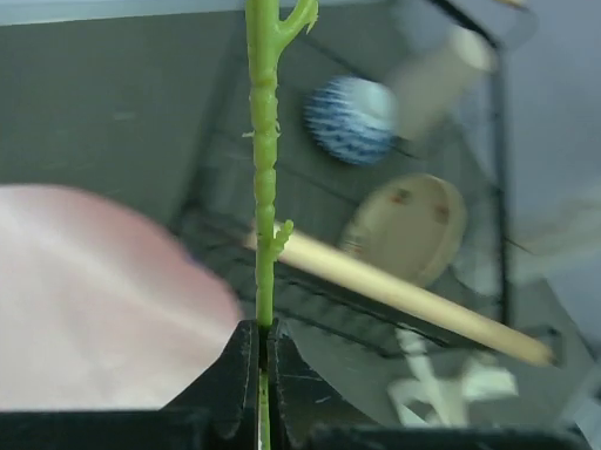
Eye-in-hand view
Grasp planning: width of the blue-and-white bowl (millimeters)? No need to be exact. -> 111
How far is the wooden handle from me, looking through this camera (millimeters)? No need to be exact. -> 275
